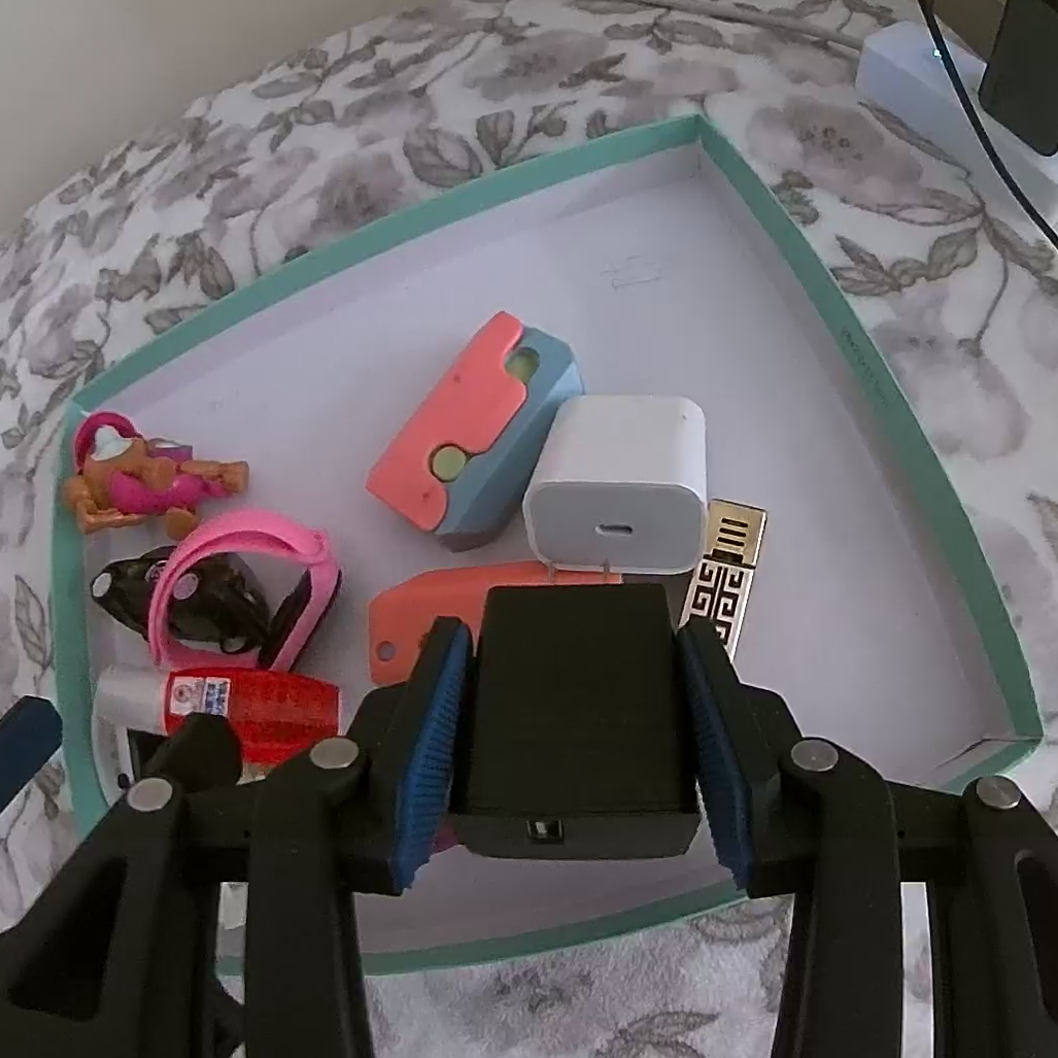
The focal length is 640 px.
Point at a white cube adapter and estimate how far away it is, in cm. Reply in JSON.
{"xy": [619, 483], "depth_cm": 13.9}
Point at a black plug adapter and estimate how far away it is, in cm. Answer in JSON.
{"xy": [1044, 93], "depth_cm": 15.5}
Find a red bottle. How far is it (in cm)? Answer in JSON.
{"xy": [276, 716], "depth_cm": 14.9}
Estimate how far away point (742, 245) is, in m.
0.209
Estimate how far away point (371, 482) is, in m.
0.178
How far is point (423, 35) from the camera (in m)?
0.312
